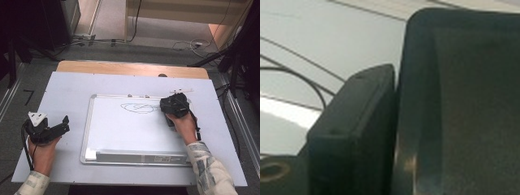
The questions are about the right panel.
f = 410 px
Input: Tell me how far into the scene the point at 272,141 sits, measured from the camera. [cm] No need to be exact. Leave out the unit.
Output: 14
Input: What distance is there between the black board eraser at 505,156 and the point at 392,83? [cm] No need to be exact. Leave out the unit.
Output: 3
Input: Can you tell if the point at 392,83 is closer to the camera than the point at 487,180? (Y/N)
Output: N
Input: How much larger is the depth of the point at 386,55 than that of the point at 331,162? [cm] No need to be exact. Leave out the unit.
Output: 8
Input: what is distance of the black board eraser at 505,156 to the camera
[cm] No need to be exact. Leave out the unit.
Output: 8
